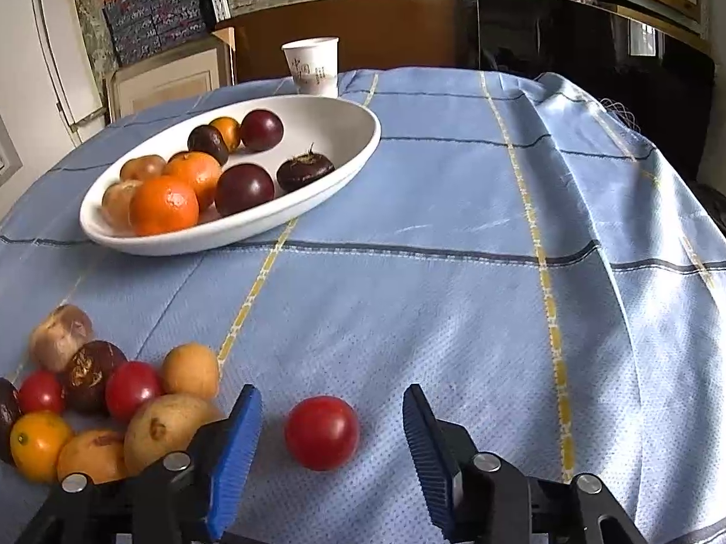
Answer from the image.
Suppose a cable pulls the paper cup and the red tomato @ 323,430 toward the lens at the same speed. Does the paper cup arrive first?
Answer: no
If a printer prints this photo starting from its top edge, which of the paper cup or the red tomato @ 323,430 gets printed first?
Answer: the paper cup
A robot ignoring depth compares the image sizes of the dark fruit @ 245,187 and the red tomato @ 323,430. Would it underestimate or overestimate the true size of the dark fruit @ 245,187 relative to the red tomato @ 323,430?
Answer: underestimate
